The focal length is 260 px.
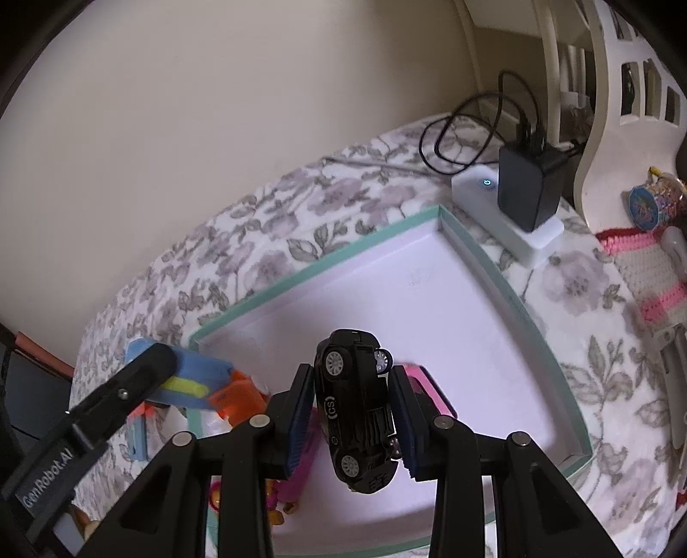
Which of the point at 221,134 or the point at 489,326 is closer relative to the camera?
the point at 489,326

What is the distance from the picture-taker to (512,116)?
10.99 inches

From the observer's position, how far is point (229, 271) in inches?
12.91

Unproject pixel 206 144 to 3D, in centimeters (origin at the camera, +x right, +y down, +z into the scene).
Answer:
(-24.1, -26.9, 34.2)

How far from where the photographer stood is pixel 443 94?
341 mm

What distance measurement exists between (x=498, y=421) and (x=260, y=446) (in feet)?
0.498

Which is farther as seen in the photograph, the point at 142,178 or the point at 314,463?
the point at 142,178

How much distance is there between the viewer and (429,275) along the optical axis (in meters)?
0.216

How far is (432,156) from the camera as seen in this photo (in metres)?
0.295

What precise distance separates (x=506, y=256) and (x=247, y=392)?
23.0 centimetres

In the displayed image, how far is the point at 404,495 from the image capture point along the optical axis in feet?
0.464

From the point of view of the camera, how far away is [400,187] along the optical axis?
0.925 feet

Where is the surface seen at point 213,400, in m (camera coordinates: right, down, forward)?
(-0.083, 0.060, 0.139)

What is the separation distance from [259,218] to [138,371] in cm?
31.4

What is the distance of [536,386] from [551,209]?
0.134 m

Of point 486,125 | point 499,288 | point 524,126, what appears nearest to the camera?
point 524,126

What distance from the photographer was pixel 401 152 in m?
0.321

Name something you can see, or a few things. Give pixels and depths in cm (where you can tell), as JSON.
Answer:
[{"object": "tray", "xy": [317, 268], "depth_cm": 23.5}, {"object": "blue toy", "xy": [193, 380], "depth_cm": 12.7}, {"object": "black toy car", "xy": [356, 407], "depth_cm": 10.0}, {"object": "black adapter", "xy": [528, 193], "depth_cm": 14.2}, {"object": "pink bracelet", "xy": [429, 386]}]
